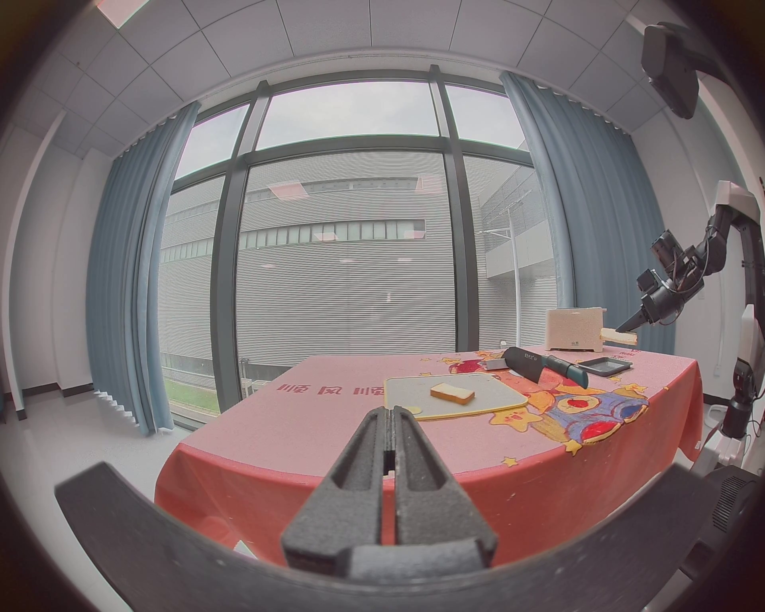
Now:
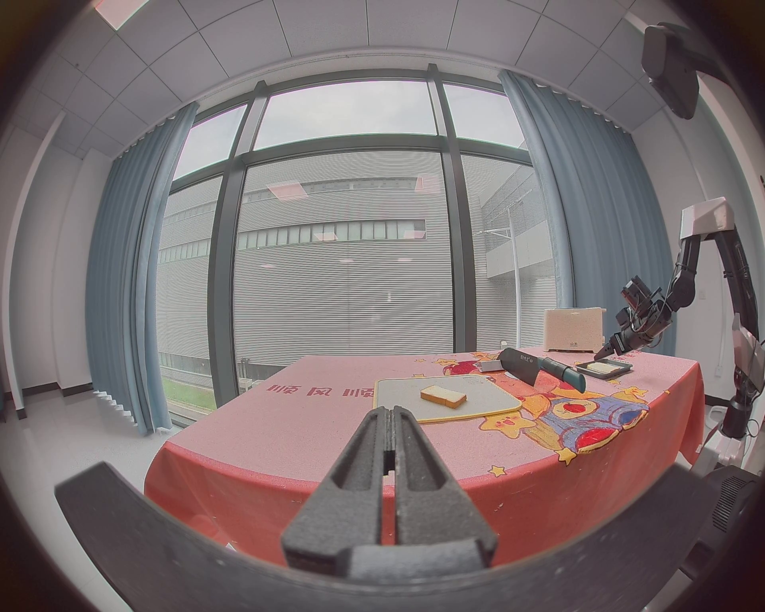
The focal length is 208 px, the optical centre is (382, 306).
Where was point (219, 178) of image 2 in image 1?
[221, 178]
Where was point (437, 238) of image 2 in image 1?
[437, 238]
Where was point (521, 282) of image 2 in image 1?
[521, 282]
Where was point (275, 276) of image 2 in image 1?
[276, 276]
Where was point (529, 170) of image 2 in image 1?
[529, 171]
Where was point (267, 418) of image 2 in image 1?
[280, 418]
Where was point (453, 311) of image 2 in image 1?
[455, 311]
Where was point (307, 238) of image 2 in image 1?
[307, 238]
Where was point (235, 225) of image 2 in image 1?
[237, 225]
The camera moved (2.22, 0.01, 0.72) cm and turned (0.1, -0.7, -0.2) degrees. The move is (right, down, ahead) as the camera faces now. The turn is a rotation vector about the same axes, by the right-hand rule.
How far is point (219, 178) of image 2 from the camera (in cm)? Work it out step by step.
Match in image 1: (221, 178)
Lens distortion: too large to triangulate
Depth by eye ≈ 114.2 cm
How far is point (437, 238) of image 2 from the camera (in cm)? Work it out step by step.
Match in image 1: (437, 238)
Lens distortion: small
With the camera's turn undone = (437, 238) rotated by (-0.1, 0.7, 0.2) degrees = (440, 238)
Shift in x = 440 − 437 = 3 px, too small to triangulate
Depth by eye ≈ 118.3 cm
